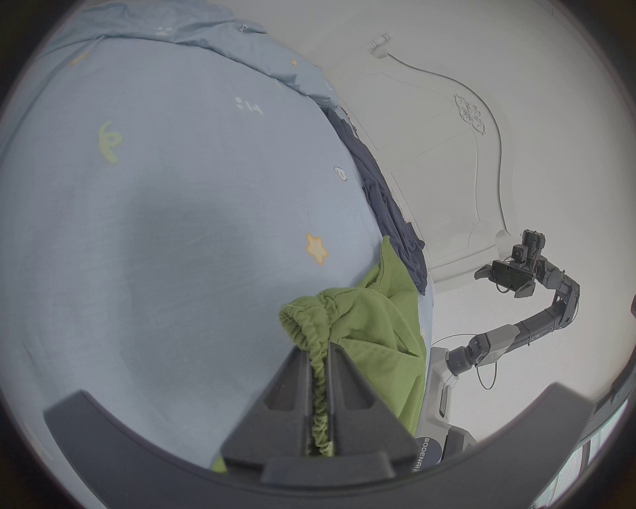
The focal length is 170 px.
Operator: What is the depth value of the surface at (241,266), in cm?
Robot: Approximately 12.4 cm
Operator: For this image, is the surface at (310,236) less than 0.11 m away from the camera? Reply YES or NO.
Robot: NO
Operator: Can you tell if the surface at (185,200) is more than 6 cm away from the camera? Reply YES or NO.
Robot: YES
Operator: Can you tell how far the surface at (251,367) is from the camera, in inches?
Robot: Approximately 4.0 in
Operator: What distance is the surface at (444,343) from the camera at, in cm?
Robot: Approximately 50.3 cm
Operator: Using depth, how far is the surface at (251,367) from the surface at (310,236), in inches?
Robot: Approximately 5.7 in
